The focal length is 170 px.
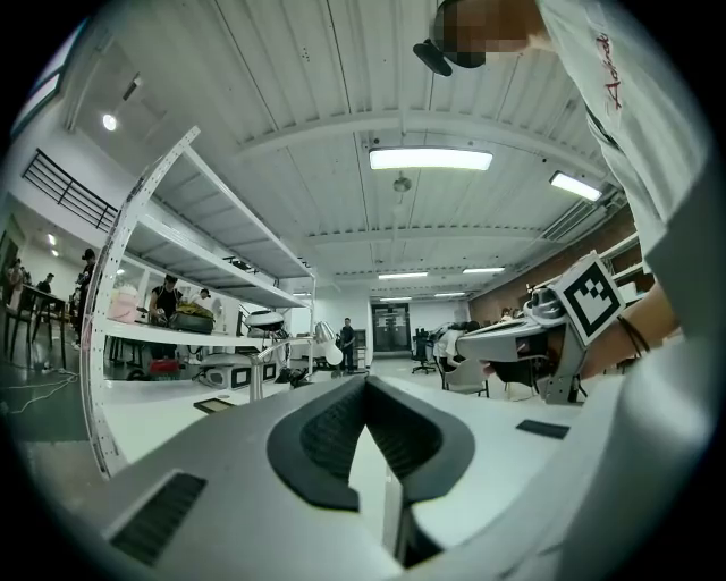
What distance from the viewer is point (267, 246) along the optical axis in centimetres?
142.0

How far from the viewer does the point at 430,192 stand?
6.696 feet

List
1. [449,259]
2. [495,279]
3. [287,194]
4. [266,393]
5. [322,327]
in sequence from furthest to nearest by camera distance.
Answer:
[495,279] → [449,259] → [287,194] → [266,393] → [322,327]

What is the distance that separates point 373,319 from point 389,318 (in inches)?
19.42

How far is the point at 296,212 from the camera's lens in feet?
7.891

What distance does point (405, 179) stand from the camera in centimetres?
146.8

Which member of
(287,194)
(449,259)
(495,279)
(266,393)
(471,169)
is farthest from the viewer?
(495,279)

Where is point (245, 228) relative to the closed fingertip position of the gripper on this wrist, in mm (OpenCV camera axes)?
(-903, -516, 1035)

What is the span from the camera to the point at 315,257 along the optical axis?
11.862 feet

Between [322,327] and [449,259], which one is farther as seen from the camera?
[449,259]

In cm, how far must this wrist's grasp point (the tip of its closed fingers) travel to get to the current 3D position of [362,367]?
535.7

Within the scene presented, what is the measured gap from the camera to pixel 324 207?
2.330 m

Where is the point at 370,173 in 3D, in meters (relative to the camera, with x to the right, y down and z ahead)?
(0.112, -1.355, 1.790)

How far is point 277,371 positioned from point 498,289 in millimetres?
5973

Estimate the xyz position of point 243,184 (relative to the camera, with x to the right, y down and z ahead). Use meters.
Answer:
(-1.477, -1.305, 1.705)

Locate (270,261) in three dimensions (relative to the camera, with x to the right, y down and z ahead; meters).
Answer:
(-0.980, -0.288, 1.720)

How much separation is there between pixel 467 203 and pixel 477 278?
125.87 inches

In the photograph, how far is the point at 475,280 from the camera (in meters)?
4.625

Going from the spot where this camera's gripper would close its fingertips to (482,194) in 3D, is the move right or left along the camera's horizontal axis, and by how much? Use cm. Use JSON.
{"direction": "right", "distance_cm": 172.9}

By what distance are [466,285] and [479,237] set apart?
8.050 feet

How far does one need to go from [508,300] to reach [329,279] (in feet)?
17.317

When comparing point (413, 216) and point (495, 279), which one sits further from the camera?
point (495, 279)

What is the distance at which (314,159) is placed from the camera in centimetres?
157.5

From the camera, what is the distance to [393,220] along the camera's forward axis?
2.660 meters

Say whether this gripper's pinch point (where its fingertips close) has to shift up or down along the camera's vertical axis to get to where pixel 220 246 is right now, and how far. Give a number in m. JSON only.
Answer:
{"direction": "up", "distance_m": 0.436}

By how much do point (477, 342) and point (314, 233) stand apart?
314.3 cm
